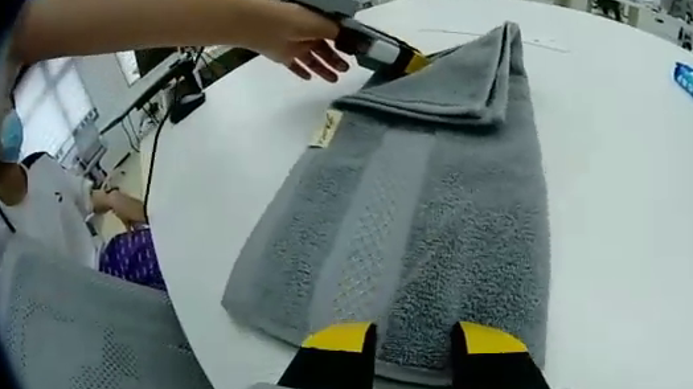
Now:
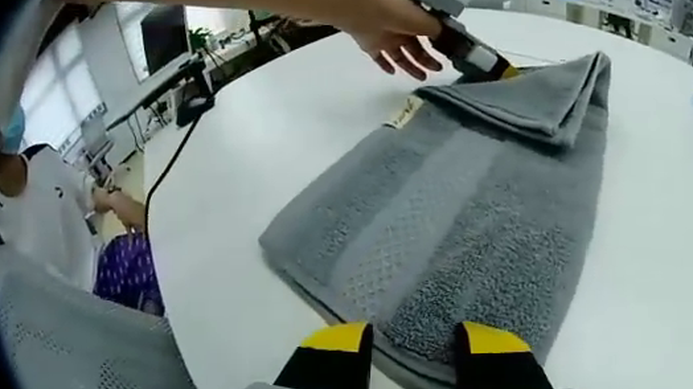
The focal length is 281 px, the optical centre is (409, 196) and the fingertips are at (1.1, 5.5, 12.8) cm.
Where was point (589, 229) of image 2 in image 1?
[545, 198]
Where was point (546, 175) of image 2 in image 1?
[488, 156]
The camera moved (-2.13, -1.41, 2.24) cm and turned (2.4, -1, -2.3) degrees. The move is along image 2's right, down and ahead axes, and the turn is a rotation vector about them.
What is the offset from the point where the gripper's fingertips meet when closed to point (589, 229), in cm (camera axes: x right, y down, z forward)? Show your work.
In image 1: (545, 198)
Lens distortion: too large to triangulate
Depth ≈ 13.8 cm
Right of the camera ≈ 10.4 cm
Down from the camera ≈ 1.9 cm
From the fingertips = (right, down, depth) − fingertips = (10.4, 1.9, 13.8) − (1.1, 5.5, 12.8) = (9.3, -3.6, 1.0) cm
Would closing now pinch that exact spot? no
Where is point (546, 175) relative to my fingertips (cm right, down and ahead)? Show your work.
In image 1: (488, 156)
Lens distortion: too large to triangulate
Depth ≈ 16.9 cm
Right of the camera ≈ 9.0 cm
Down from the camera ≈ -1.4 cm
From the fingertips = (right, down, depth) − fingertips = (9.0, -1.4, 16.9) − (1.1, 5.5, 12.8) = (7.9, -6.9, 4.1) cm
Would closing now pinch that exact spot? no
